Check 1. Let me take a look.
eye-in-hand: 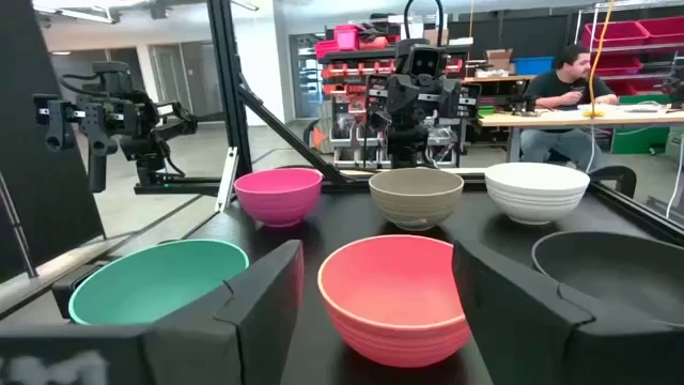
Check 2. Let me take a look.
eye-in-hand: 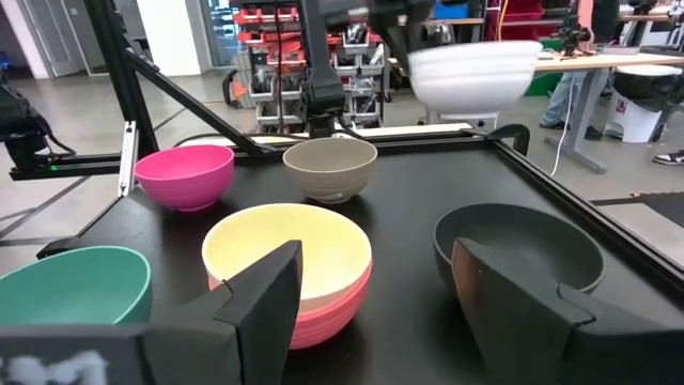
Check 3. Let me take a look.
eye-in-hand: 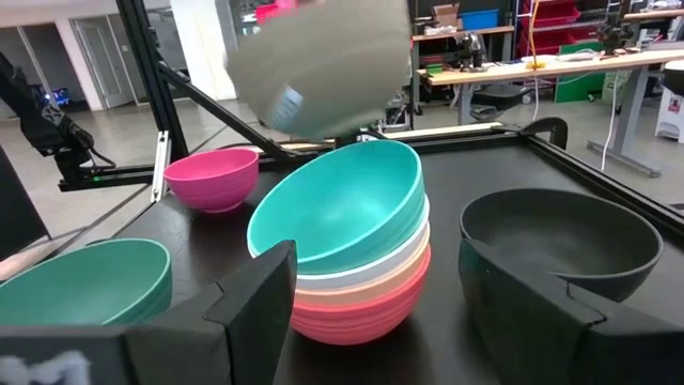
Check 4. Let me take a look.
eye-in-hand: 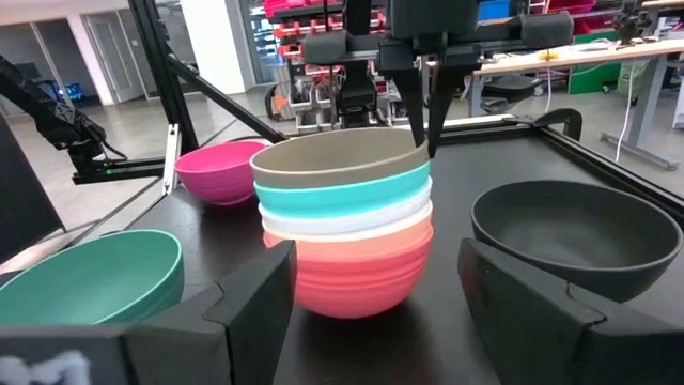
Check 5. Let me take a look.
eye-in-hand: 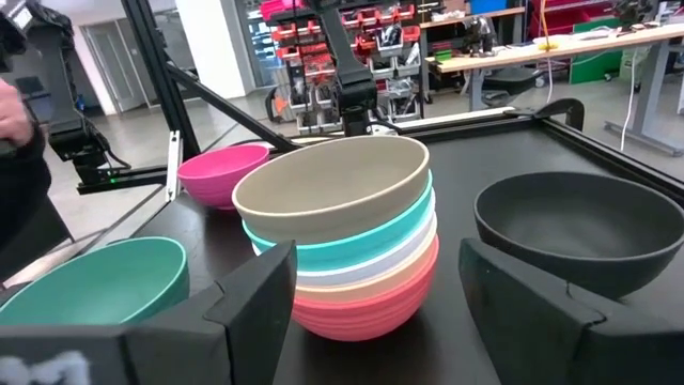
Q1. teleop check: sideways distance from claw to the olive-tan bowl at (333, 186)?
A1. left: 0.019 m

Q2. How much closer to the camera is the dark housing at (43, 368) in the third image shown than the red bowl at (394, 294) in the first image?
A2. 0.324 m

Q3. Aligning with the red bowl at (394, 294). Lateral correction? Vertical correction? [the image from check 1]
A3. right: 0.043 m / down: 0.168 m

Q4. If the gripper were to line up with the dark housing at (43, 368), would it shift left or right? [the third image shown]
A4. left

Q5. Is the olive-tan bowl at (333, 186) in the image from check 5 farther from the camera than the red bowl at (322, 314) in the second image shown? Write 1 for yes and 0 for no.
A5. 1

